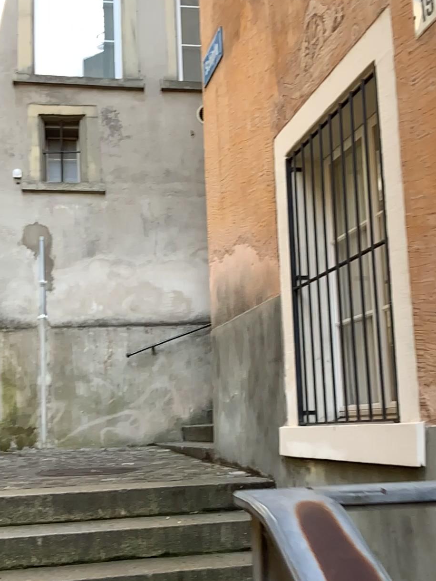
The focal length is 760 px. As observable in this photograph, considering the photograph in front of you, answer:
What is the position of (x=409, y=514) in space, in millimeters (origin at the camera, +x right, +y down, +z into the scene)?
(710, 830, 2808)

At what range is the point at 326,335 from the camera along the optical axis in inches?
154

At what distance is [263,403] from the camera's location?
4277 mm

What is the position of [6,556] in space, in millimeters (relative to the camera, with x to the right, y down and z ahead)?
(-990, 1245, 3490)

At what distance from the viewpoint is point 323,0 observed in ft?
11.8

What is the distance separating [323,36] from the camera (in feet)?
11.7

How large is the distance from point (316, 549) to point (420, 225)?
2.39 metres

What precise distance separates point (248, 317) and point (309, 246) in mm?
731

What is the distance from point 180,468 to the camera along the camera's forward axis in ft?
14.2

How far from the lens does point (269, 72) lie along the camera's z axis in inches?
166

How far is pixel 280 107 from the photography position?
4075mm

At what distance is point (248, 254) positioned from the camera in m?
4.74

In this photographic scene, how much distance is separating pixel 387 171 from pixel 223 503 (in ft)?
6.67

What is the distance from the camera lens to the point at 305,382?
3.88 metres

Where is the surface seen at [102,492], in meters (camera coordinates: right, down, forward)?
(-0.60, 1.06, 3.94)
